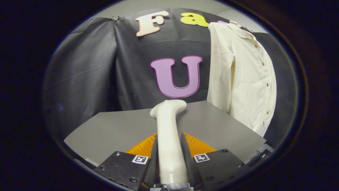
The range from the camera to the surface at (x=153, y=77) is 0.529 m.
The camera depth at the surface at (x=148, y=38) is 0.413 m.
The cream long-sleeved shirt at (x=244, y=76) appears at a camera distance of 0.177 m.
From the lens, the grey table at (x=116, y=129) is about 0.181 m away.
Of the surface at (x=115, y=147) and the surface at (x=215, y=73), the one in front from the camera's view is the surface at (x=115, y=147).
Of the surface at (x=195, y=64) and the surface at (x=218, y=142), the more distant from the viewpoint is the surface at (x=195, y=64).
The depth of the surface at (x=102, y=87) is 0.338 m.
